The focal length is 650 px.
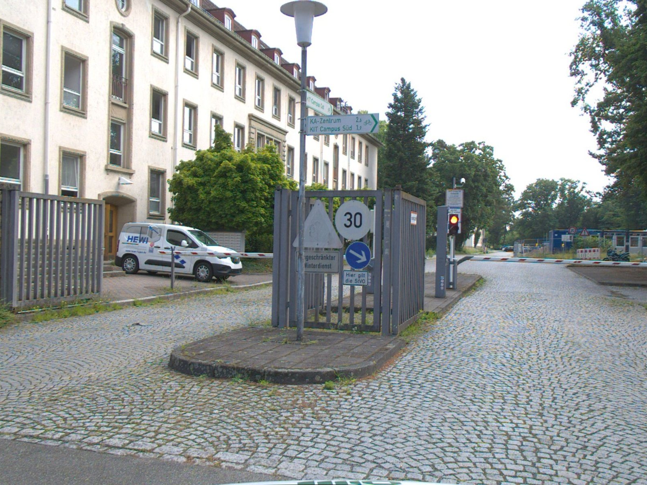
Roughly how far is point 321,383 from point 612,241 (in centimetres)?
6758

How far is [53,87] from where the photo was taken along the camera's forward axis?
75.8 feet

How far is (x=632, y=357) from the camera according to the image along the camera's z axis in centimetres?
923

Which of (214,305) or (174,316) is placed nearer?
(174,316)

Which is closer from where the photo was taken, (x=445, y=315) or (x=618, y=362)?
(x=618, y=362)

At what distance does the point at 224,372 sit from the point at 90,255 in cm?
849

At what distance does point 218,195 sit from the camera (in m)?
25.8

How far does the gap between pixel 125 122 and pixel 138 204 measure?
11.1ft

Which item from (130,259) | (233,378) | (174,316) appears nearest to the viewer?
(233,378)

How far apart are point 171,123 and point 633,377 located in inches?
1037

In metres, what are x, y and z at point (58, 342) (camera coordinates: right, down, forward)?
(-3.91, 1.40, 9.60)

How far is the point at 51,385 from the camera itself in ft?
21.7

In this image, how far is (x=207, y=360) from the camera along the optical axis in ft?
23.6

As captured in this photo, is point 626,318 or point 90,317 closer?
point 90,317

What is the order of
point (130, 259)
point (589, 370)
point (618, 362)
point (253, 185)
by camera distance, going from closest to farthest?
point (589, 370), point (618, 362), point (130, 259), point (253, 185)

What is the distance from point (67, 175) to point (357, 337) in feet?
62.4

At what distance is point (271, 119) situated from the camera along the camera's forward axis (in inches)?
1703

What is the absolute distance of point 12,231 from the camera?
1223 cm

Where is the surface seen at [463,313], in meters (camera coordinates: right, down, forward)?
(2.95, 1.43, 13.83)

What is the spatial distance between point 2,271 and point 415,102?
61215mm

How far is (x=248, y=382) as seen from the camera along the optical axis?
6771 mm

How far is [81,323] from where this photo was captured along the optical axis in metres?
12.2

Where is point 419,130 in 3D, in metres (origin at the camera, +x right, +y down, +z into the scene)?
(10.27, -11.44, 69.92)
